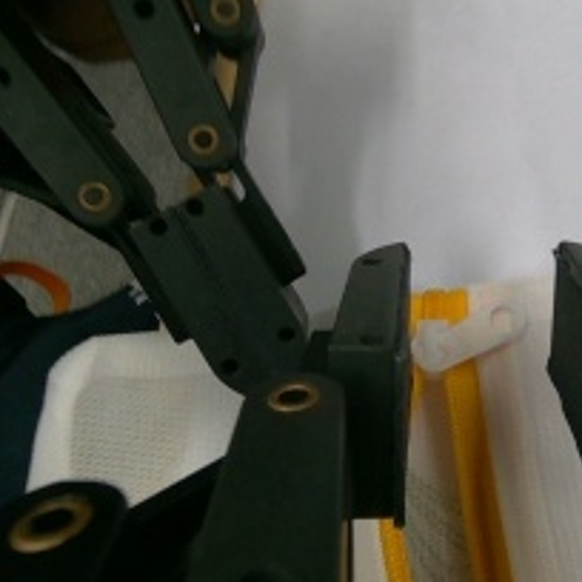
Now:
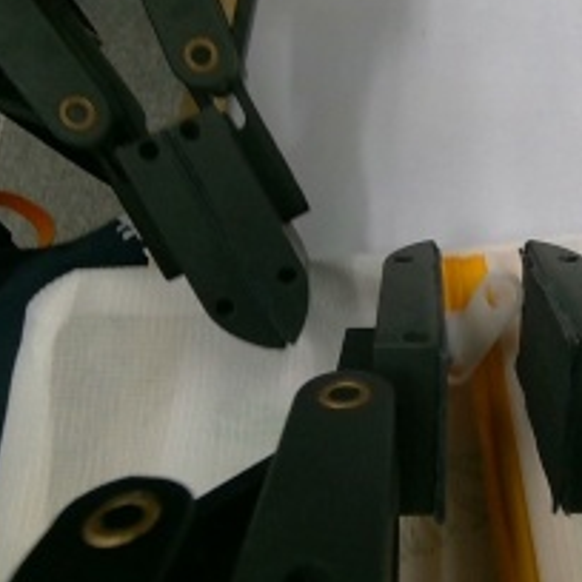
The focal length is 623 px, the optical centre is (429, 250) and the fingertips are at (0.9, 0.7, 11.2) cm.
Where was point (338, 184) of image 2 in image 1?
[335, 249]
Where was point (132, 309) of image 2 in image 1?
[146, 372]
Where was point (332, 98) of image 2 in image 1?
[327, 167]
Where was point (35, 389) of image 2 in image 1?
[56, 452]
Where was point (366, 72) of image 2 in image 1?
[358, 142]
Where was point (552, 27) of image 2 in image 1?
[529, 91]
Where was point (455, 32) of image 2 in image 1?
[439, 101]
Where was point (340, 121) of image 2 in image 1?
[335, 188]
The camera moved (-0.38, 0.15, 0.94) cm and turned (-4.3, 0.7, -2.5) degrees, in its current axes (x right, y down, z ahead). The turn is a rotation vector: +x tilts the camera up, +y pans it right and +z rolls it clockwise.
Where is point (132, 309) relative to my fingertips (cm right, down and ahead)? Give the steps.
In image 1: (146, 372)
Lens distortion: small
With the camera's turn undone = (146, 372) rotated by (4.3, -0.7, 2.5) degrees = (136, 312)
Parallax in x = 136 - 132 = 4 px, too small to triangulate
Depth ≈ 12.7 cm
Right of the camera = (x - centre x) * depth / focal length = (132 - 429) * 12.7 / 623 = -6.1 cm
Down from the camera = (y - centre y) * depth / focal length = (309 - 250) * 12.7 / 623 = 1.2 cm
From the fingertips = (right, down, depth) - fingertips = (-6.1, 1.2, 12.7) - (0.9, 0.7, 11.2) = (-7.0, 0.5, 1.5) cm
If I closed now, would that point be between the fingertips? no
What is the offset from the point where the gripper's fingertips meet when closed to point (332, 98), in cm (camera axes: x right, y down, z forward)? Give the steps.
In image 1: (327, 167)
Lens distortion: small
With the camera's turn undone = (327, 167) rotated by (4.3, -0.7, 2.5) degrees = (323, 114)
Parallax in y = 114 - 98 = 16 px
Pixels from centre = 114 - 250 = -136 px
Depth = (focal length * move down - pixels from centre * move ahead) / parallax = (623 * 0.15 - (-136) * 0.94) / 16 = (93.45 - (-127.84)) / 16 = 221.29 / 16 = 13.8 cm
Right of the camera = (x - centre x) * depth / focal length = (332 - 429) * 13.8 / 623 = -2.1 cm
Down from the camera = (y - centre y) * depth / focal length = (98 - 250) * 13.8 / 623 = -3.4 cm
From the fingertips = (right, down, depth) - fingertips = (-2.1, -3.4, 13.8) - (0.9, 0.7, 11.2) = (-3.0, -4.1, 2.6) cm
If I closed now, would that point be between the fingertips? no
